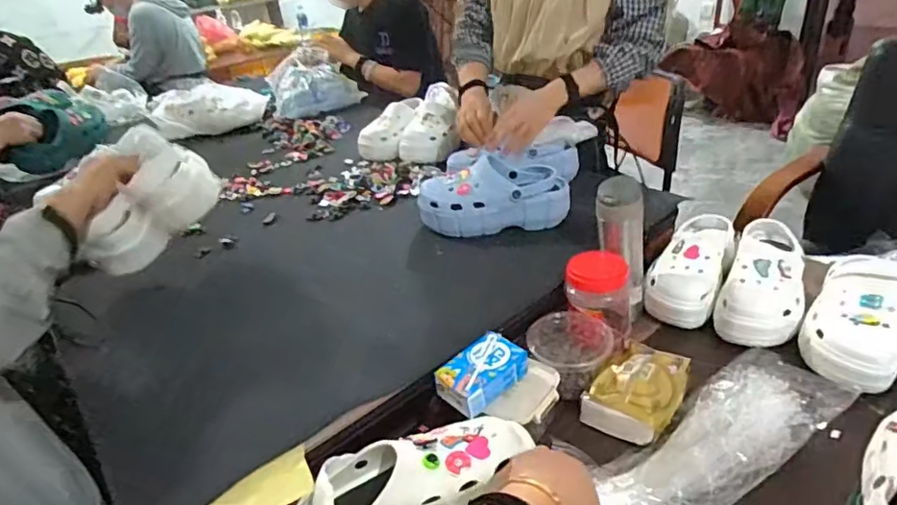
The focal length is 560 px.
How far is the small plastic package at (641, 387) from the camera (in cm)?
72.5
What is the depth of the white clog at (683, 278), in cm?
91.6
